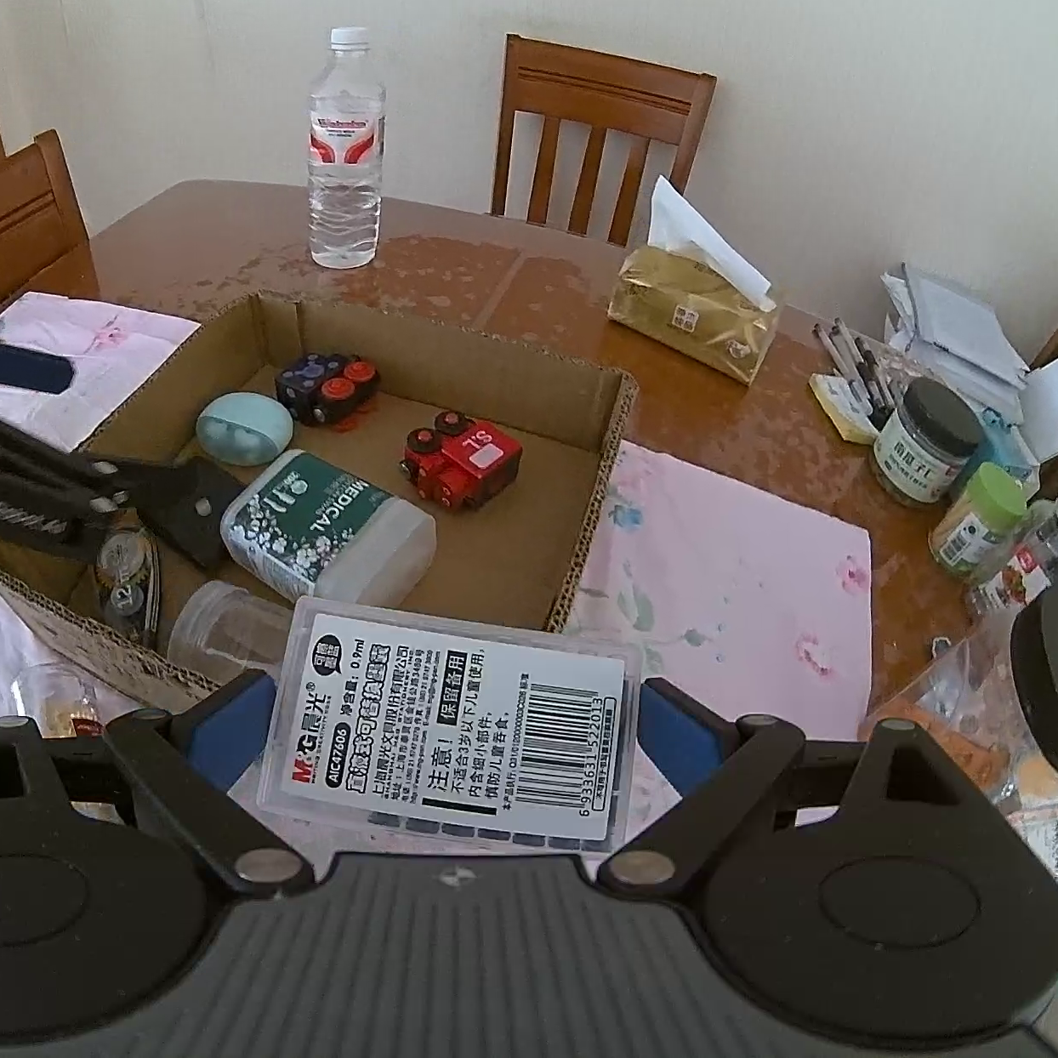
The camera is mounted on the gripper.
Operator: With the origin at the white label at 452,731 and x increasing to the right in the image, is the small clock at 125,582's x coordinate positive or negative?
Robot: negative
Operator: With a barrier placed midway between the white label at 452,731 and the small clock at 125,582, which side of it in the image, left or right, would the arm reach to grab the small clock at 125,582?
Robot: left
